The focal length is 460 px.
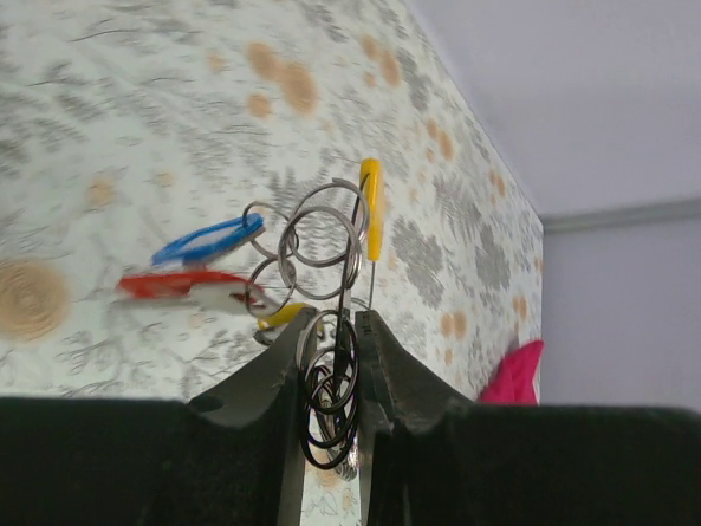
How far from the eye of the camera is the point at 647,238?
91.6cm

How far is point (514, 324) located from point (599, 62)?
418mm

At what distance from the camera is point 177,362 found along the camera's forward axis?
276 mm

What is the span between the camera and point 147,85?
275 mm

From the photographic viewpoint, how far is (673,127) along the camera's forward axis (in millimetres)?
722

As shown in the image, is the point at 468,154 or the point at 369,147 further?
the point at 468,154

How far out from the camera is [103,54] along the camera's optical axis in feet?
0.834

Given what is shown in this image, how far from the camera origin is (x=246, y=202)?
33.1cm

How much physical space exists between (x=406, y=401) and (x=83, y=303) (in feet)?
0.712

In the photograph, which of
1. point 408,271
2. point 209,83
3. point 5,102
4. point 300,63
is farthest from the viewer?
point 408,271

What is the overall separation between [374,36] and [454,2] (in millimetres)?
162

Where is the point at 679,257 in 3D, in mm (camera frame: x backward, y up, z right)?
(-874, 11, 626)

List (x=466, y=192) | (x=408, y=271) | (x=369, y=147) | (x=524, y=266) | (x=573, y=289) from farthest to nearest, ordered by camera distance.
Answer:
(x=573, y=289) → (x=524, y=266) → (x=466, y=192) → (x=408, y=271) → (x=369, y=147)

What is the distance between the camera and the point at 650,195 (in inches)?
35.24

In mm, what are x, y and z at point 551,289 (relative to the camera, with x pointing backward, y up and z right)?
(-982, -55, 429)

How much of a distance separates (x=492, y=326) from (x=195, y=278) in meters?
0.525

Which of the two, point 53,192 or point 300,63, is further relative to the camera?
point 300,63

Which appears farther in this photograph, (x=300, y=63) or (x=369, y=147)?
(x=369, y=147)

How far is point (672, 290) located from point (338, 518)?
31.28 inches

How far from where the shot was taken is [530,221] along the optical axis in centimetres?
91.9

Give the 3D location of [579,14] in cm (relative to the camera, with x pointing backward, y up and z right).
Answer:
(-57.2, 31.1, 28.7)

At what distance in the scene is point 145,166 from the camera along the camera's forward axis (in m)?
0.270

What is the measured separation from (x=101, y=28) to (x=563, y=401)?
3.064 feet
